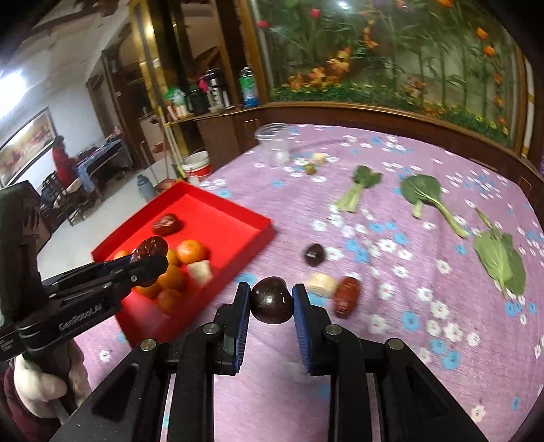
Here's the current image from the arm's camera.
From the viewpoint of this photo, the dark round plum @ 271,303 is 109 millimeters away.
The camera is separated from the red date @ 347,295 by 191 millimeters.
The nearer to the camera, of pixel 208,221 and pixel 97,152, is pixel 208,221.
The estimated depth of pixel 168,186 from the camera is 2153 millimeters.
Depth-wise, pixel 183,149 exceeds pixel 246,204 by 1594 millimeters.
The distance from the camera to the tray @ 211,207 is 360 millimeters.
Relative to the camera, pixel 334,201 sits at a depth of 331 millimeters.
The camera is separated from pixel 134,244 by 319 millimeters.
